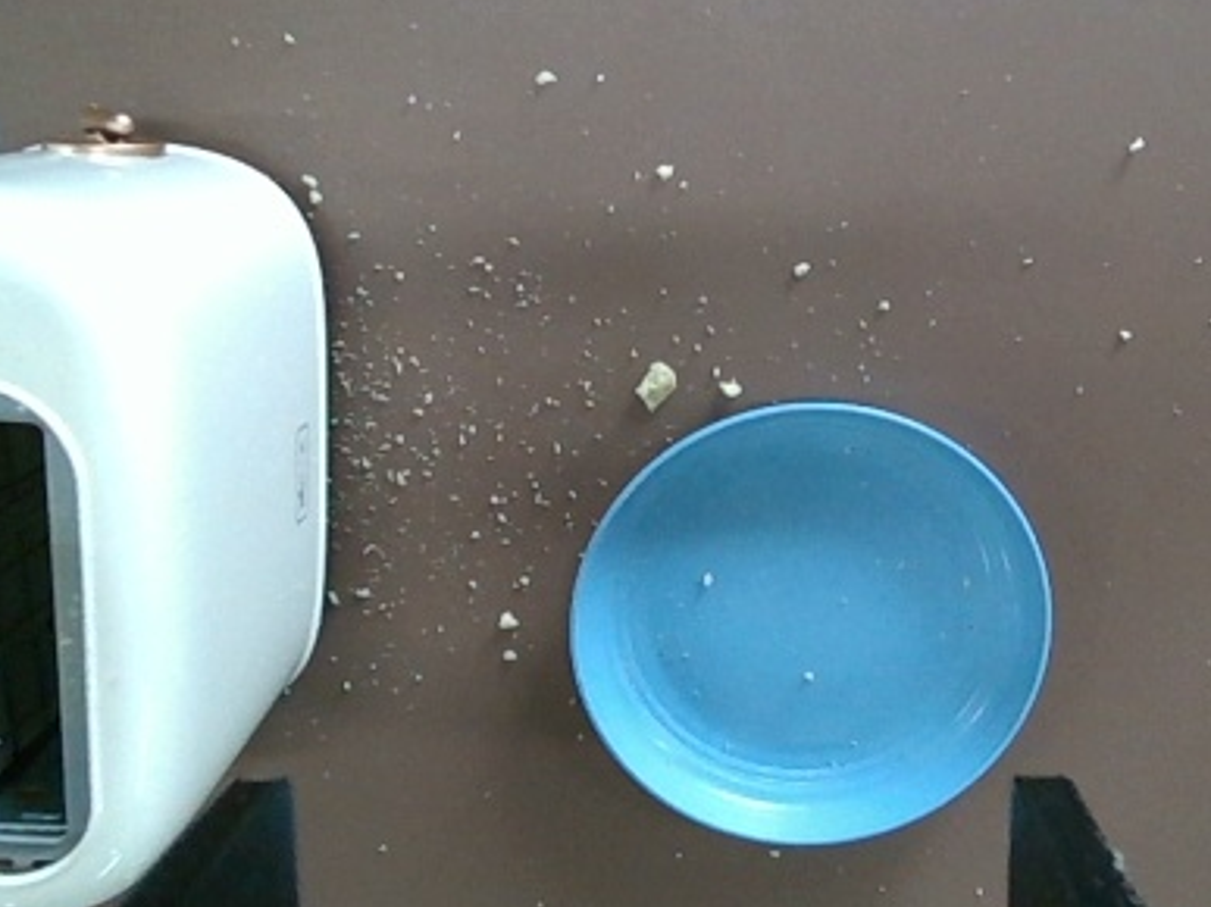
Moving the toaster toward the blue plate at column 818, row 620: up or down, as seen in the picture?
Down
The blue plate at column 818, row 620 is fixed in place; which horizontal direction should the toaster be shifted to reach it?
Right
Does the blue plate at column 818, row 620 exceed the width that fits between gripper fingers opened to 0.3 m? Reply YES or NO.
NO
The blue plate at column 818, row 620 is the goal; which way does the toaster move relative to the camera: farther or closer?
Farther
